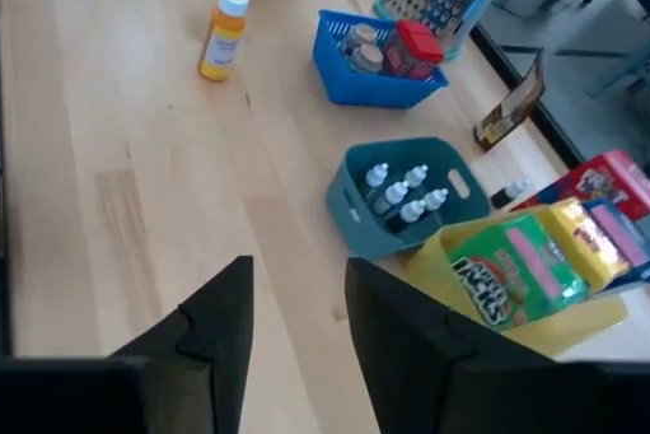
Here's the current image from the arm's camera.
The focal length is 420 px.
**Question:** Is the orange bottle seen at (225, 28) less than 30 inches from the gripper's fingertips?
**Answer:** Yes.

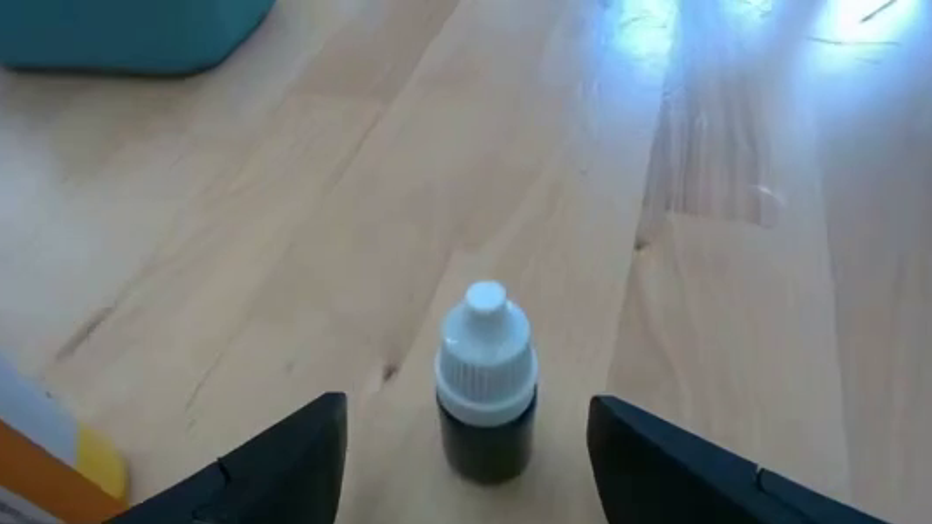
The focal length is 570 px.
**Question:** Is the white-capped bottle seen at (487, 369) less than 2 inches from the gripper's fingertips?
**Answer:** Yes.

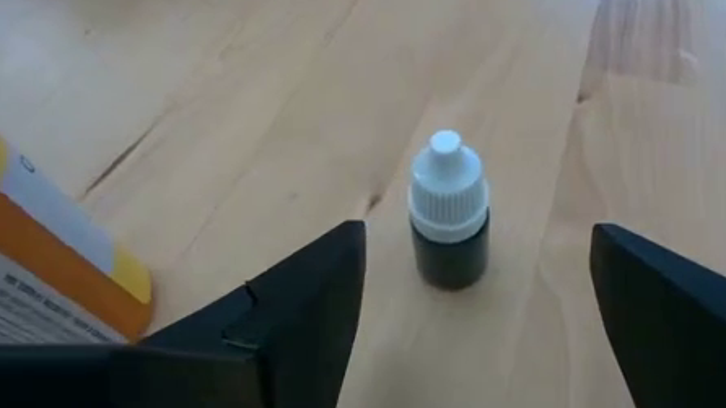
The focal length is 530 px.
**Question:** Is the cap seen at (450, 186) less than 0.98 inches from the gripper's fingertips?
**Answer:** Yes.

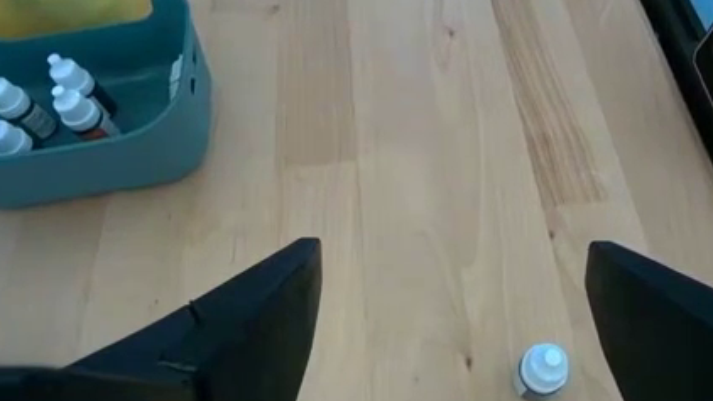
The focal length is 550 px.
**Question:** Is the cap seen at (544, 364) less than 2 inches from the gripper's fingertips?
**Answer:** No.

